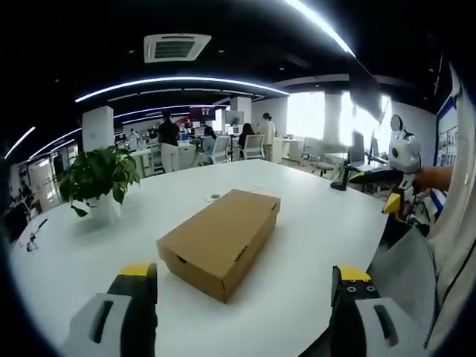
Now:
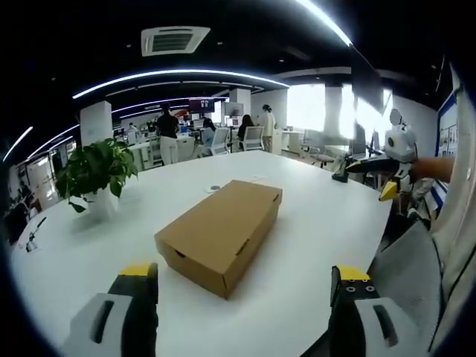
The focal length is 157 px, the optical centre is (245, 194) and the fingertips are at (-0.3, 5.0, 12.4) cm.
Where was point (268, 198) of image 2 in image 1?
[266, 207]
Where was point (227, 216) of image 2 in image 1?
[226, 225]
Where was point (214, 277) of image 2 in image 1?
[213, 282]
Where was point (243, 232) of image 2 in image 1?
[242, 239]
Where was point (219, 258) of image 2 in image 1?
[218, 264]
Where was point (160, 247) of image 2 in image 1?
[162, 253]
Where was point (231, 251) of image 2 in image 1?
[230, 258]
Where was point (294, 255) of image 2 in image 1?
[292, 262]
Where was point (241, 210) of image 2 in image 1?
[240, 219]
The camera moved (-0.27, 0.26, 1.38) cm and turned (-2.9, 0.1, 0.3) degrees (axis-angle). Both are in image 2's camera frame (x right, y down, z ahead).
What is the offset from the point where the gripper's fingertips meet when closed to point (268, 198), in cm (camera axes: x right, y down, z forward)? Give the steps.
Match in image 1: (266, 207)
Lens distortion: small
Corrected for the turn = (266, 207) rotated by (2.9, -0.1, -0.3) degrees = (266, 199)
Disparity in x = 266 - 268 = -2 px, too small to triangulate
Estimated depth ≈ 37.4 cm
Right of the camera ≈ 5.4 cm
Down from the camera ≈ 1.1 cm
From the fingertips = (right, down, depth) - fingertips = (5.4, 1.1, 37.4) - (-0.3, 5.0, 12.4) = (5.7, -3.9, 25.0) cm
Is that point where the fingertips would close? no
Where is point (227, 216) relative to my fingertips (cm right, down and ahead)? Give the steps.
Match in image 1: (226, 225)
Lens distortion: small
Corrected for the turn = (226, 225) rotated by (2.9, -0.1, -0.3) degrees = (226, 217)
Disparity in x = 226 - 227 = -1 px, too small to triangulate
Estimated depth ≈ 30.8 cm
Right of the camera ≈ -3.7 cm
Down from the camera ≈ 4.4 cm
From the fingertips = (right, down, depth) - fingertips = (-3.7, 4.4, 30.8) - (-0.3, 5.0, 12.4) = (-3.4, -0.6, 18.4) cm
Is that point where the fingertips would close? no
